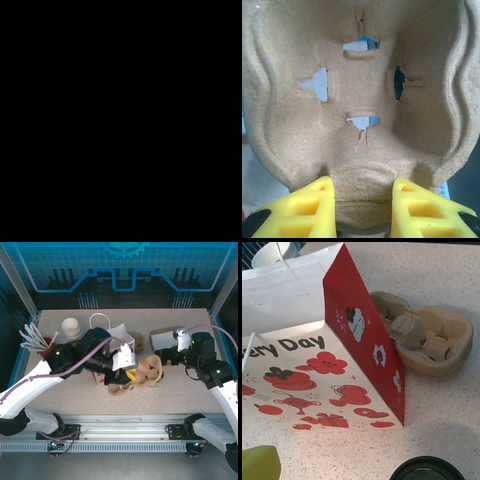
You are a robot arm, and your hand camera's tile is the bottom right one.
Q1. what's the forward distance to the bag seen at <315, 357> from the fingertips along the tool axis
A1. 14.6 cm

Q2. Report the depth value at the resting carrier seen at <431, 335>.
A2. 41.9 cm

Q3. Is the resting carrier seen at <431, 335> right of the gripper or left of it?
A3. right

